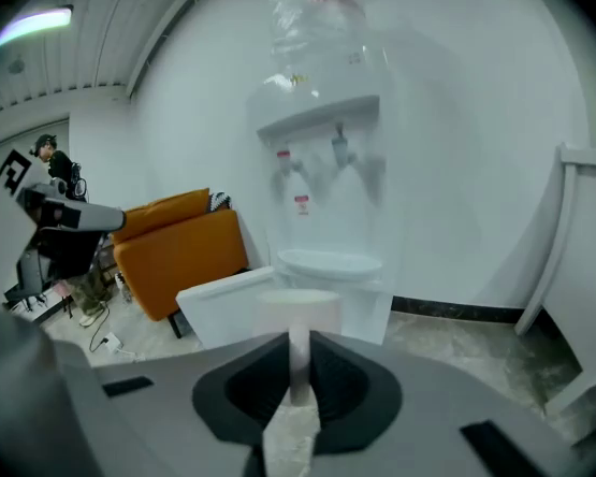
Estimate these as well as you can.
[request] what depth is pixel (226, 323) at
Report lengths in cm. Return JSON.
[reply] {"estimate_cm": 43.1}
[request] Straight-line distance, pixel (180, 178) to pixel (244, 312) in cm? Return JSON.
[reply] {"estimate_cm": 136.5}
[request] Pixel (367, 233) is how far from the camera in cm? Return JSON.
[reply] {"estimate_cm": 29.6}
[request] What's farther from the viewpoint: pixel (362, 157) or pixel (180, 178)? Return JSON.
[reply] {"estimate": "pixel (180, 178)"}
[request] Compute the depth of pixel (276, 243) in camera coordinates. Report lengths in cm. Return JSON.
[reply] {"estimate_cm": 39.9}
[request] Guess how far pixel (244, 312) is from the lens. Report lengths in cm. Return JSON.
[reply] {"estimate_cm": 44.9}
